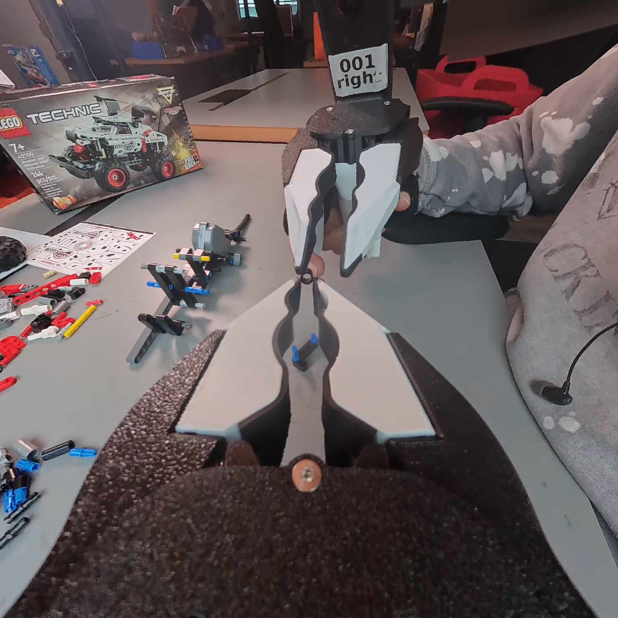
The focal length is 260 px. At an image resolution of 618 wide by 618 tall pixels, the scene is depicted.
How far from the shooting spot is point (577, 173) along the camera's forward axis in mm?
249

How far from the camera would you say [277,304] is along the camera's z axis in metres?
0.11

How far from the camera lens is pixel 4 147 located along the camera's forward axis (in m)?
0.35

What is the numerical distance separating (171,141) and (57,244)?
263mm

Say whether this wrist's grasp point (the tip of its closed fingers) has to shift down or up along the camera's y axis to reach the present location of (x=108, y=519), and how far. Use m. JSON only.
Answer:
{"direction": "down", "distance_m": 0.054}

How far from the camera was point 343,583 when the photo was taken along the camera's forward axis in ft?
0.13

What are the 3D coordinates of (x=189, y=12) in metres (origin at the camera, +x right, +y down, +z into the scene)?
(-1.131, -2.800, 2.445)

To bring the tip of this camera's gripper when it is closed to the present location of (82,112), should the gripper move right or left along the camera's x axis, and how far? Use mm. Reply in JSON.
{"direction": "left", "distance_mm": 330}

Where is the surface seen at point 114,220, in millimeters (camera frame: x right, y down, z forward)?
(-301, -136, 400)

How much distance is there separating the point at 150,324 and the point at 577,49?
120.7 cm

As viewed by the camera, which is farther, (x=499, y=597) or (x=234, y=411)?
(x=234, y=411)

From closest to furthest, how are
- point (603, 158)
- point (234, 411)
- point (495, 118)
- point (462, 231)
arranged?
point (234, 411), point (603, 158), point (462, 231), point (495, 118)

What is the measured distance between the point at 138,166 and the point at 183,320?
36.8 cm

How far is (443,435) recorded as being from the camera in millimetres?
63

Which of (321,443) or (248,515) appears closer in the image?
(248,515)

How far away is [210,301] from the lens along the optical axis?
27.9 cm

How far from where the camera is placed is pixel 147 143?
0.45 meters

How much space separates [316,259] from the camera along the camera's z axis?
0.639 feet

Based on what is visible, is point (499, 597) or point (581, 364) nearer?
point (499, 597)

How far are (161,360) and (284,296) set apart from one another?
17.4 centimetres

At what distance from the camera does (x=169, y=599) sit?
0.04 m

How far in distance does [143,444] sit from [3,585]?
0.612 feet

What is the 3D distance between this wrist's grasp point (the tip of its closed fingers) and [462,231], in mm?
282

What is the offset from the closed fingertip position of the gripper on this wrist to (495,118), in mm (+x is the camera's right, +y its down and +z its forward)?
(526, -525, 580)

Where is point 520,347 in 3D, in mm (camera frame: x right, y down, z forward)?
(170, 31, 208)

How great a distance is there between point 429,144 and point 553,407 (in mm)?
254

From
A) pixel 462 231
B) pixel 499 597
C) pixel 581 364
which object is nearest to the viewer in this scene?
pixel 499 597
